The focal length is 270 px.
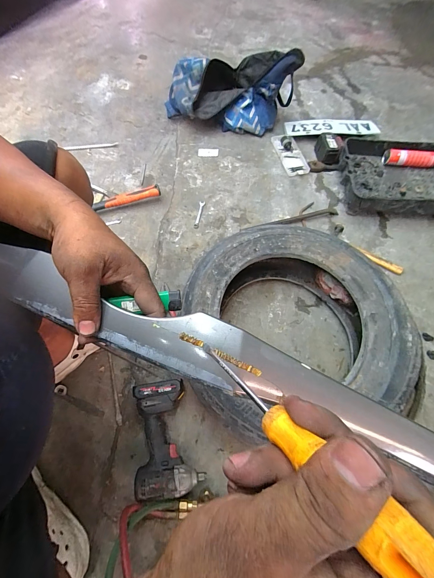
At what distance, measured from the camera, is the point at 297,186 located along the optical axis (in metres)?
1.04

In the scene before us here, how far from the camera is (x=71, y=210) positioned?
263mm

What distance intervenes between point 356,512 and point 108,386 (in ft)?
2.25

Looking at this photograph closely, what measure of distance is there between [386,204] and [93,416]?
3.600 feet

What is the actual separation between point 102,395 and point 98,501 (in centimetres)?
21.1

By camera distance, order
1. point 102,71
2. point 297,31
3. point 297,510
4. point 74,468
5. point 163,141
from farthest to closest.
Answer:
point 297,31, point 102,71, point 163,141, point 74,468, point 297,510

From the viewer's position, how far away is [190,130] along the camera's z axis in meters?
1.14

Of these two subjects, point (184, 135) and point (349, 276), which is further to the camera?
point (184, 135)

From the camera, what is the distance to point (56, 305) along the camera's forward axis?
0.27 metres

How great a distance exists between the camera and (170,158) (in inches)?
41.65

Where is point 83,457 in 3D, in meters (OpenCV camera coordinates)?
(-0.304, 0.380, 0.606)

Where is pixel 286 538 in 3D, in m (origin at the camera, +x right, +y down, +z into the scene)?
(0.025, 0.091, 0.102)

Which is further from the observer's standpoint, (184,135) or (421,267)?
(184,135)

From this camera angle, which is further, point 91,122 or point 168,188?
point 91,122

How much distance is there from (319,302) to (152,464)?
23.86 inches

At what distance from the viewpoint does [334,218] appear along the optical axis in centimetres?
97.4

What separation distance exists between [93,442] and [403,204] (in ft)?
3.77

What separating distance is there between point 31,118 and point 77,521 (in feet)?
4.92

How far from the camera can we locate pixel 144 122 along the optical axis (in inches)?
45.42

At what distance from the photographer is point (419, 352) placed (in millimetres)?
605

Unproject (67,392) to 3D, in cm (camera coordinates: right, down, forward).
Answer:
(-37.8, 25.9, 66.4)

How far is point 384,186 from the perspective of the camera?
991mm

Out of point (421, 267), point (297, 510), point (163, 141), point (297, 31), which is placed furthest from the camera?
point (297, 31)
